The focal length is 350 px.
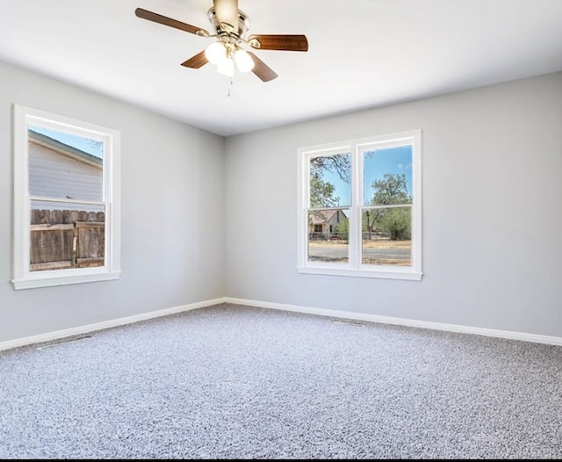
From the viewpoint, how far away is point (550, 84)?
346 cm

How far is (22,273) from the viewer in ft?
11.1

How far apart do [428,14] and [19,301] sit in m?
4.36

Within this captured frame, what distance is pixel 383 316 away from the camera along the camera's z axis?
170 inches

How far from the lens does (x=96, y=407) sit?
2160 millimetres

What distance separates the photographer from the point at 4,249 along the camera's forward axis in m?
3.28

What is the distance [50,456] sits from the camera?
5.54 feet

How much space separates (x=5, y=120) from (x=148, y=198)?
1.67 meters

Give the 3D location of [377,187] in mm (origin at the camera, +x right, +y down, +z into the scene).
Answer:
(1248, -564, 4500)

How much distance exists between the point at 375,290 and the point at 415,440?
2.63 m

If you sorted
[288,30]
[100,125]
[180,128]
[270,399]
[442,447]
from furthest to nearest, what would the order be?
[180,128], [100,125], [288,30], [270,399], [442,447]

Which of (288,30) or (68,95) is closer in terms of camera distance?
(288,30)

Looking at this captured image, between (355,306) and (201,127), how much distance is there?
3419 millimetres

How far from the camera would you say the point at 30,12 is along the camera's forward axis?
8.37 ft

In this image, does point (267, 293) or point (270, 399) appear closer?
point (270, 399)

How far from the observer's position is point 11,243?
3318 mm

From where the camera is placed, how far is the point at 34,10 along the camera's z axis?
252 centimetres

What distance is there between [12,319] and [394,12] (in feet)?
14.0

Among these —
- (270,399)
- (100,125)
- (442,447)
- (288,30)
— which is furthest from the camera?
(100,125)

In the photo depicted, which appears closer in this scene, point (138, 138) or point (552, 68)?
point (552, 68)

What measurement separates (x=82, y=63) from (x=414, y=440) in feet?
13.1

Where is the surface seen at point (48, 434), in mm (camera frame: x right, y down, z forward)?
(-1252, 1096, 1869)

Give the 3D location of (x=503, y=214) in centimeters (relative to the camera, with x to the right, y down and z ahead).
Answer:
(235, -17, 366)
